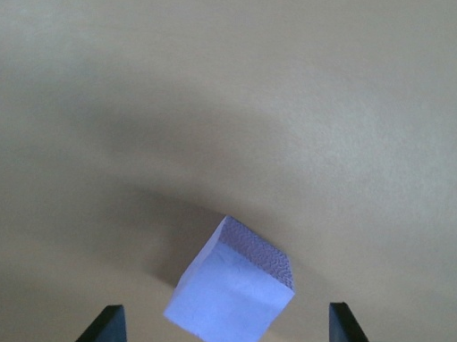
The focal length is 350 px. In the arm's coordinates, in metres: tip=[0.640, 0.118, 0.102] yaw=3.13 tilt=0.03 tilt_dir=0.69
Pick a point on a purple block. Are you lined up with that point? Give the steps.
Purple block: at (235, 287)
Going straight down, the gripper lands at: (234, 269)
Gap right in the image ≈ 0.001 m
Gap up in the image ≈ -0.012 m
Image right, in the arm's axes = (cos(yaw), sin(yaw)) = (cos(3.13), sin(3.13)) = (-1.000, 0.012)
Image up, in the arm's axes = (-sin(yaw), cos(yaw)) = (-0.012, -1.000)
Move = gap right × image right + gap up × image up = 0.001 × (-1.000, 0.012) + (-0.012) × (-0.012, -1.000) = (-0.001, 0.012) m
New position = tip + move = (0.640, 0.118) + (-0.001, 0.012) = (0.639, 0.130) m
Distance to move = √((-0.001)² + 0.012²) = 0.012 m
Lined up (within 0.02 m)? 0.012 < 0.02, so yes
